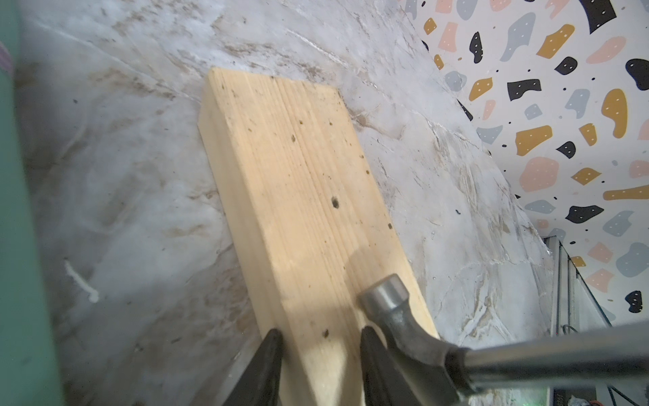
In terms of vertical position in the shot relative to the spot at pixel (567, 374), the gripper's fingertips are further up.
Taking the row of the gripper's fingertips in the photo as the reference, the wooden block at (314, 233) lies above it.
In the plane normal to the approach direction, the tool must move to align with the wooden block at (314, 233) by 3 millimeters left and 34 millimeters up.
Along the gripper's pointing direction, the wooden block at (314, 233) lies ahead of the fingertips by 24 millimeters.
